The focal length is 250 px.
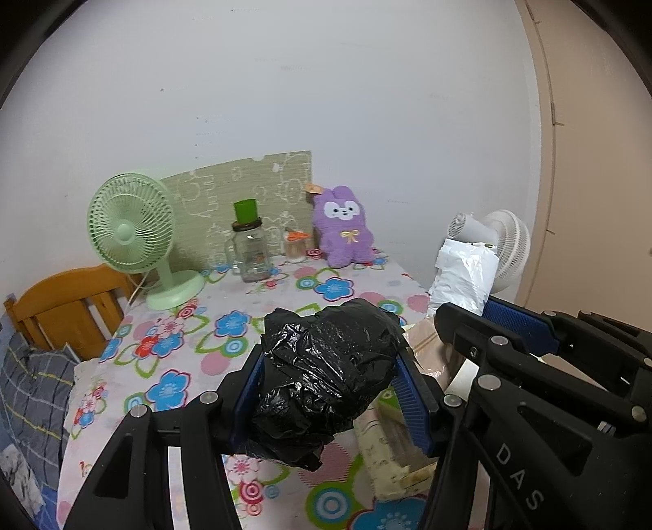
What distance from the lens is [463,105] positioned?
60.4 cm

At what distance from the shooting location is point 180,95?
420 mm

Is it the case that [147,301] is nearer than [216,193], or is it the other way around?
[147,301]

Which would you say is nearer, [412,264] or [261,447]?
[261,447]

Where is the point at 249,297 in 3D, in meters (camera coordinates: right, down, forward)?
(-0.170, 0.027, 0.520)

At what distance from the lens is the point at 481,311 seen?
0.112 meters

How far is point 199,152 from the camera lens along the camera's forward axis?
520 mm

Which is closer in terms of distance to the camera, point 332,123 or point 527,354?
point 527,354

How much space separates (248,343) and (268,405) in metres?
0.340

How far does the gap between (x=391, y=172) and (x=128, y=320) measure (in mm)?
825

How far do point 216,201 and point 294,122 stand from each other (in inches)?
11.59

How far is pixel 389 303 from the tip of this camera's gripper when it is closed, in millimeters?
355

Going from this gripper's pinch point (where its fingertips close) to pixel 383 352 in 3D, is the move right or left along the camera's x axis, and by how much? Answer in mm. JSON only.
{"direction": "right", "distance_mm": 23}

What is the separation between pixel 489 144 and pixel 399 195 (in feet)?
1.532

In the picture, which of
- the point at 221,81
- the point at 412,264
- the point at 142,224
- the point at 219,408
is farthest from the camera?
the point at 412,264

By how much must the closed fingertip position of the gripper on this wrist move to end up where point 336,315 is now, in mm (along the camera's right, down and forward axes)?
(4, -21, -21)

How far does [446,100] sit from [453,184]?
0.984ft

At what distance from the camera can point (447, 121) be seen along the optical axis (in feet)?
2.057

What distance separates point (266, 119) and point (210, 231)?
34.0cm

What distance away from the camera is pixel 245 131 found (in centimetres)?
52.8

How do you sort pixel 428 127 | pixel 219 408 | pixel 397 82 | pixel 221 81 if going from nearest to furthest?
pixel 219 408 → pixel 221 81 → pixel 397 82 → pixel 428 127

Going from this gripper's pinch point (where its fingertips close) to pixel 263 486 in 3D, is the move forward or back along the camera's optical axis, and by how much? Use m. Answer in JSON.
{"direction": "forward", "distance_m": 0.064}

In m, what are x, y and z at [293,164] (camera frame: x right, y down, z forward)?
(-0.093, -0.318, 0.606)

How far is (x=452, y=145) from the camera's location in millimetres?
672

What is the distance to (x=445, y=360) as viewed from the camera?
0.109m

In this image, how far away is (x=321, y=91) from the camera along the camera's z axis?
0.520 m

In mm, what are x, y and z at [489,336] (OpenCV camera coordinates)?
(65, 21, 85)
